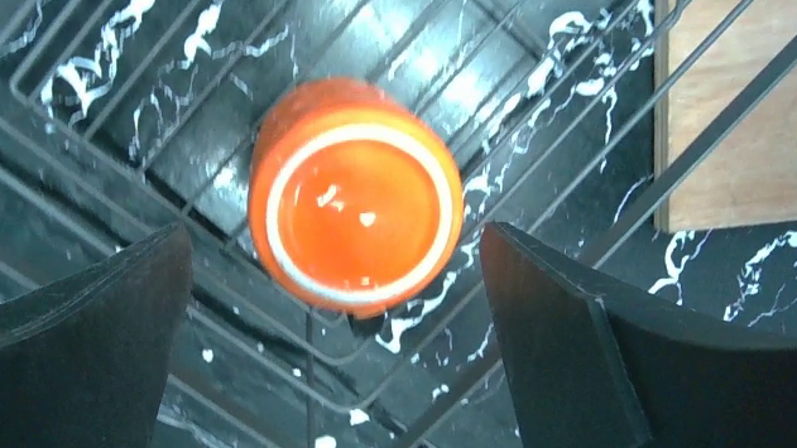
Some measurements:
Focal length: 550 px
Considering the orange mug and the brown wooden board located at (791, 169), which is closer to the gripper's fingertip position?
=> the orange mug
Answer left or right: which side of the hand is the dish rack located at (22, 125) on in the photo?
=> left
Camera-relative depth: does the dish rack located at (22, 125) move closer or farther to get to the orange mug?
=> closer
